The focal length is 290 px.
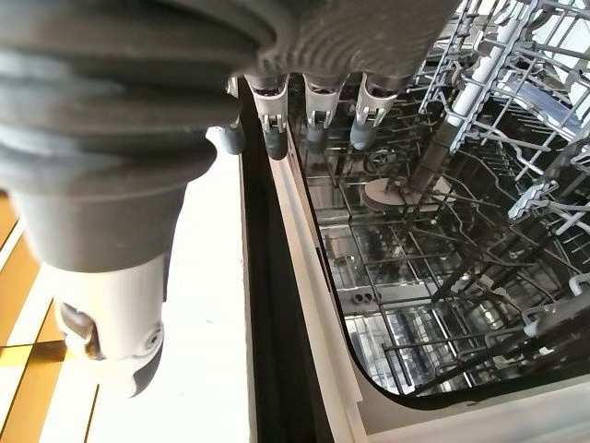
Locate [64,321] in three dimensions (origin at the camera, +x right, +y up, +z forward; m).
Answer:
(-0.048, -0.019, 0.065)

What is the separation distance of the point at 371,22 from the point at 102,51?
0.190 ft

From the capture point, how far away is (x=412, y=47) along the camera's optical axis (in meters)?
0.077

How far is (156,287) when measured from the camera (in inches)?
2.84

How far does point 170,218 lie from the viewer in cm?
6.5

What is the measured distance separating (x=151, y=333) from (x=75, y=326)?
18 mm

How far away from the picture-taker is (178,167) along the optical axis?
6.0 cm

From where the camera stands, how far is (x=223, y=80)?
6.2cm

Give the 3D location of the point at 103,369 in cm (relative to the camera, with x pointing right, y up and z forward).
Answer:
(-4.5, -3.4, 7.4)

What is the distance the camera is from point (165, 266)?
0.073m

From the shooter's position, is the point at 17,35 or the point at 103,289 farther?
the point at 103,289

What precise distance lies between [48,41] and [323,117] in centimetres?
13.5

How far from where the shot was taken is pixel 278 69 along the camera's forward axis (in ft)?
0.242

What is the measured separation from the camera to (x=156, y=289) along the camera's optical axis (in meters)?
0.072

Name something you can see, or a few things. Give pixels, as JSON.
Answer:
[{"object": "rack", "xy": [479, 213]}]

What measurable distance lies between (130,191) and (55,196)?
0.011 m

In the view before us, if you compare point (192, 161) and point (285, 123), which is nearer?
point (192, 161)

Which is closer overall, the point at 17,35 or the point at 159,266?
the point at 17,35
